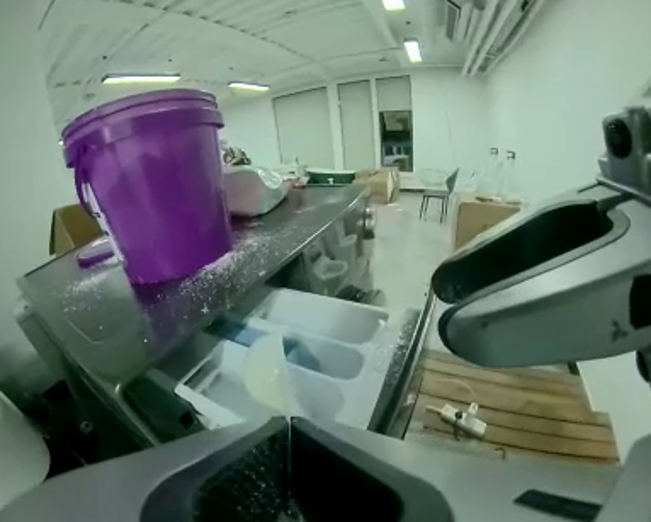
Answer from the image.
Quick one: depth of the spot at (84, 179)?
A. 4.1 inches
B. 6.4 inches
B
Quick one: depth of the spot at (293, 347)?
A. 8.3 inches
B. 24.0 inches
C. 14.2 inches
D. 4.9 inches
A
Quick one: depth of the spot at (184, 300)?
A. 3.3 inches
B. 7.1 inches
B
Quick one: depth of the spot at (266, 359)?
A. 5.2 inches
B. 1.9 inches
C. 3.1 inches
A
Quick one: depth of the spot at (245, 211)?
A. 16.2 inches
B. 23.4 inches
A
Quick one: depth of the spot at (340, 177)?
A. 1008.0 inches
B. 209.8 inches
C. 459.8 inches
B
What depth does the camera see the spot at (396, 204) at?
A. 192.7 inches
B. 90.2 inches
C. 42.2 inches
A
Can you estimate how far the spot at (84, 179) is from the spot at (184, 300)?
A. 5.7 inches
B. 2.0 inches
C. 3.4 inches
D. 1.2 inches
A
